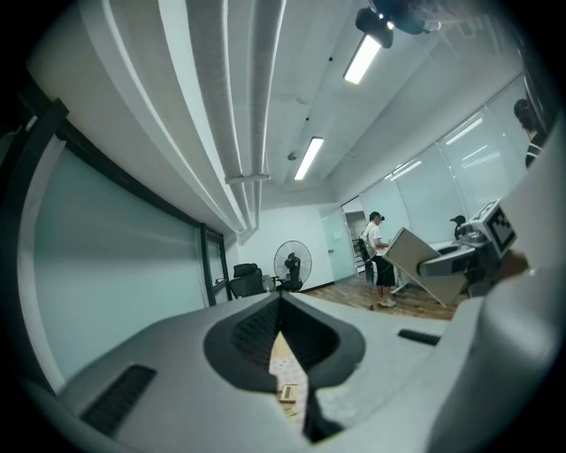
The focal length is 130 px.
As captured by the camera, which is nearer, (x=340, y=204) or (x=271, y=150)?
(x=271, y=150)

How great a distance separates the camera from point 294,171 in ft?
11.256

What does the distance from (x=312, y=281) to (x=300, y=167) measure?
2847mm

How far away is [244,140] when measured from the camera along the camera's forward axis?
6.687 ft

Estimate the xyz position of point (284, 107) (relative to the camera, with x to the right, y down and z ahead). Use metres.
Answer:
(0.010, -1.831, 1.651)

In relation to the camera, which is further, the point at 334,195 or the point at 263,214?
the point at 334,195

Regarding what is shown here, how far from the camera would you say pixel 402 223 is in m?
2.182

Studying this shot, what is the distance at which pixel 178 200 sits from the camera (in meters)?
0.858

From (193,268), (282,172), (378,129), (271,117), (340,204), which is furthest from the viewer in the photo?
(340,204)

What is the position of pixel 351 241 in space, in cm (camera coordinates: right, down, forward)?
(209.2, 45.5, 384.4)

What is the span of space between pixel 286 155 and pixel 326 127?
105.0 centimetres

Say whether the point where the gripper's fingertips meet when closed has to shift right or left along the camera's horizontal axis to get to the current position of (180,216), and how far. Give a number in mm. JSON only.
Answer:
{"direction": "left", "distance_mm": 946}

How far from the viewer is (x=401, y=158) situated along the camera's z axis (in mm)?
1937

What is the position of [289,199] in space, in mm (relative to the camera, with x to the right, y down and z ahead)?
(175, -794, 3878)

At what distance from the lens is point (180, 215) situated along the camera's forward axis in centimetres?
103.8

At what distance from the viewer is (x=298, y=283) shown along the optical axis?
2752 mm

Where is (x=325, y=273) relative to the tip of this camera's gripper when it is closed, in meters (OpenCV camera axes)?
(1.167, 1.272, 3.400)

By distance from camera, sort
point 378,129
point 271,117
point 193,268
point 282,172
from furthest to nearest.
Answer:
point 282,172
point 378,129
point 271,117
point 193,268

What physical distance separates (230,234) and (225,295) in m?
1.104

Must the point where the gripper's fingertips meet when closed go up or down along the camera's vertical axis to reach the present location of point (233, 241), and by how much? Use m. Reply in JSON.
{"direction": "down", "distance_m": 0.221}

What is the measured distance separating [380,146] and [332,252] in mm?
2950

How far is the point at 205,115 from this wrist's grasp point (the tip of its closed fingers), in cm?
92.3

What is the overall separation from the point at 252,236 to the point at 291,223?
112.3cm

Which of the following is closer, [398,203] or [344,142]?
[398,203]

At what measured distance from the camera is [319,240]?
12.160 ft

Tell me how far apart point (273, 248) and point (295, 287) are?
1.177 metres

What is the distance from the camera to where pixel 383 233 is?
2.696m
